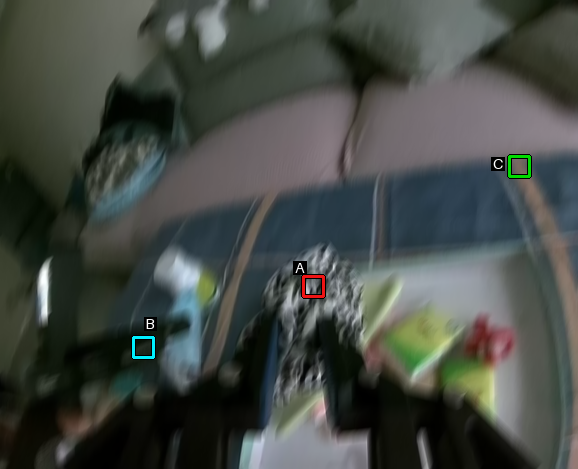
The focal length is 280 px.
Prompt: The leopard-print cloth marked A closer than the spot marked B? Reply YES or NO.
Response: YES.

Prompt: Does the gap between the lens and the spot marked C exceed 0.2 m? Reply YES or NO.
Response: YES.

